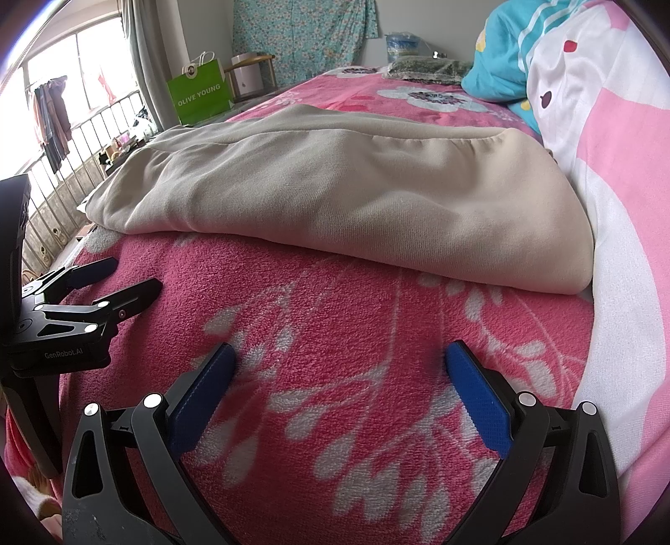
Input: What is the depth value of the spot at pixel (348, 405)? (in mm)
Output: About 102 mm from the camera.
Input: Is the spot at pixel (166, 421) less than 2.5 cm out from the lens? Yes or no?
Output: No
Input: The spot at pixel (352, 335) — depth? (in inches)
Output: Somewhere near 5 in.
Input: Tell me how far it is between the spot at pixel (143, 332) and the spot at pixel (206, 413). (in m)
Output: Close to 0.08 m.
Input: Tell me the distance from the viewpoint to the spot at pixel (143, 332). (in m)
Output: Close to 0.13 m.
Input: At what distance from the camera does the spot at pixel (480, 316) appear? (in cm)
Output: Approximately 12 cm.
